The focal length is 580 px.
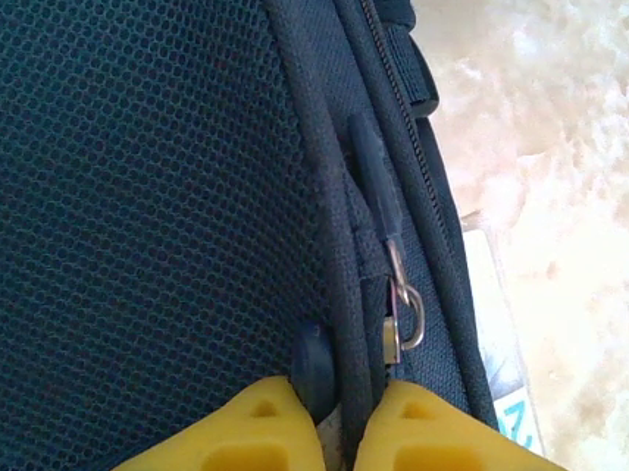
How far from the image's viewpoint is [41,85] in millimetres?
106

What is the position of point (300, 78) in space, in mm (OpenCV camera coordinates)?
(-2, -25, 90)

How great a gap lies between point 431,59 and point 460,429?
0.266 metres

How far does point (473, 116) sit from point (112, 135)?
25.1cm

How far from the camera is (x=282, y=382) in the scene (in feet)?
0.298

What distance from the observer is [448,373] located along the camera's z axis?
0.111 metres

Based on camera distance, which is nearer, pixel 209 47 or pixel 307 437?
pixel 307 437

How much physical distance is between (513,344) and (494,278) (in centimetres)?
3.7

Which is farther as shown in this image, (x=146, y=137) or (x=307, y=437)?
(x=146, y=137)

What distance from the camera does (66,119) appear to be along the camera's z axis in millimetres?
107

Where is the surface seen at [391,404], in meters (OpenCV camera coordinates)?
(0.011, 0.024, 0.084)

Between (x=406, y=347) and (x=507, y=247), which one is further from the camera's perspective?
(x=507, y=247)

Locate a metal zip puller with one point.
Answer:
[403, 310]

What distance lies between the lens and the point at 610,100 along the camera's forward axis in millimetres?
370

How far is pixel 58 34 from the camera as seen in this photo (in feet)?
0.346

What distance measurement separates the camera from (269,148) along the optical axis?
0.318ft

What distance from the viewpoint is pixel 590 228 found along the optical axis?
0.349 metres

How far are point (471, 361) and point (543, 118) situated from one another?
10.62 inches
